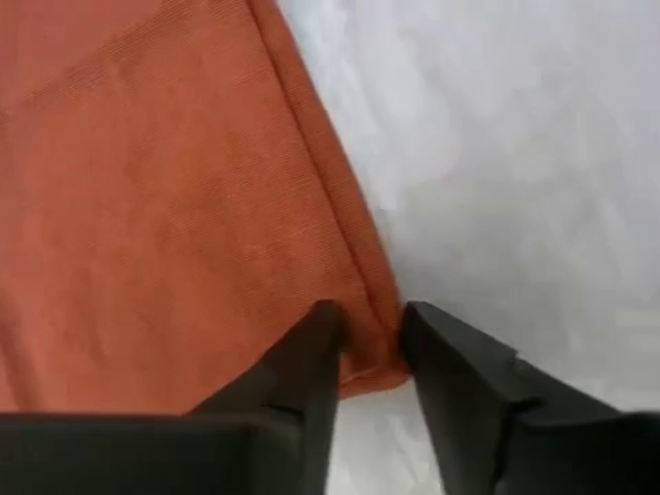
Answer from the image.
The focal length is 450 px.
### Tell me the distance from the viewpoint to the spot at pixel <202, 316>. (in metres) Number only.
0.108

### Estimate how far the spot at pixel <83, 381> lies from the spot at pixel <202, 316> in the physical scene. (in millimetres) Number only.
41

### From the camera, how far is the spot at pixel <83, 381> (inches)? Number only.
4.6

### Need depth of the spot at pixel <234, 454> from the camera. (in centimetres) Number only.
3.5

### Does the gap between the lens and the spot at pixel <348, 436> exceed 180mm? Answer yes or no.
No

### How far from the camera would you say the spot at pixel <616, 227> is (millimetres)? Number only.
91

